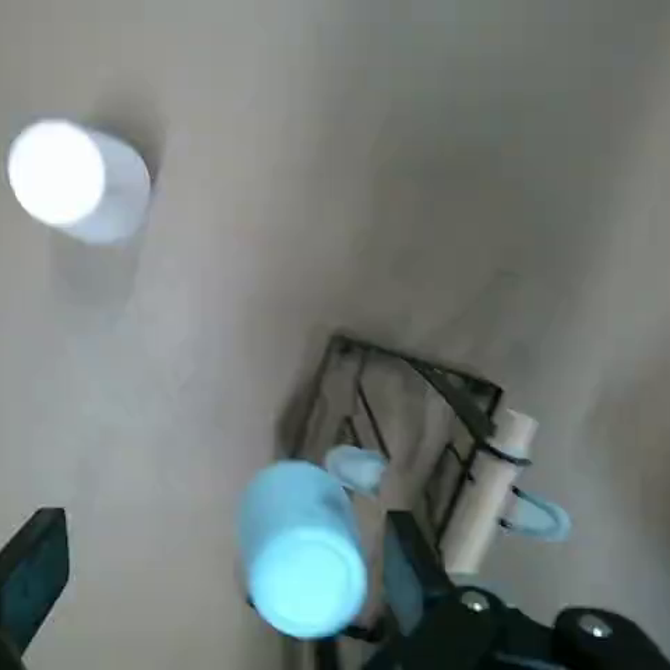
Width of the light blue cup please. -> 4 centimeters
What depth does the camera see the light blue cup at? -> 19 centimeters
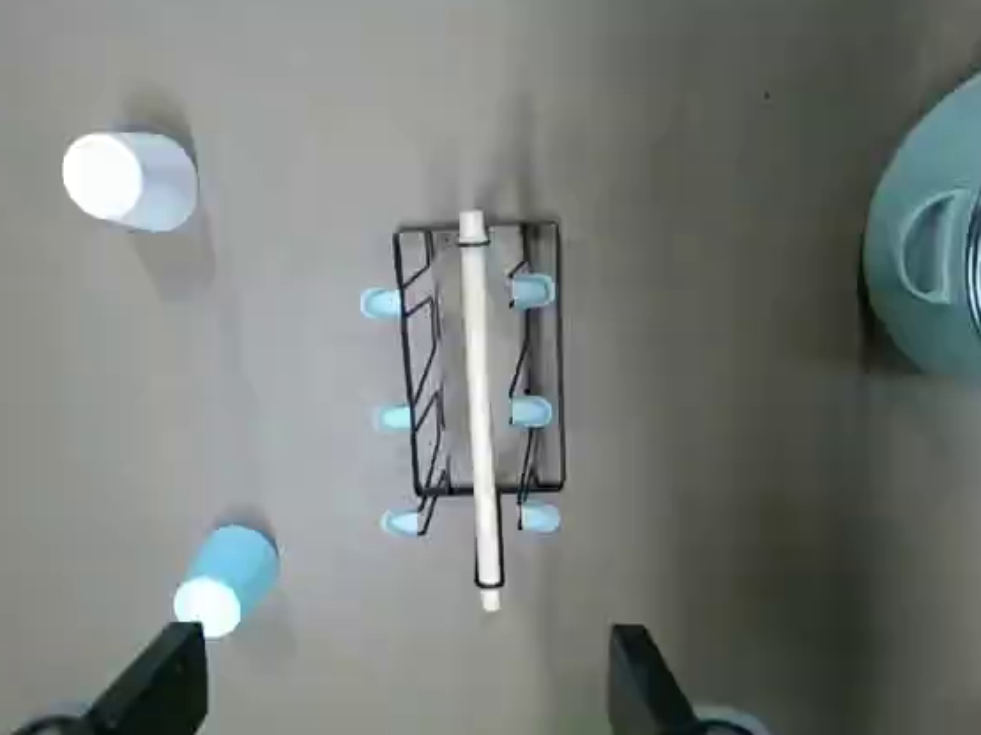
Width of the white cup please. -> 6 centimeters
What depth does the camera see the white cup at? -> 47 centimeters
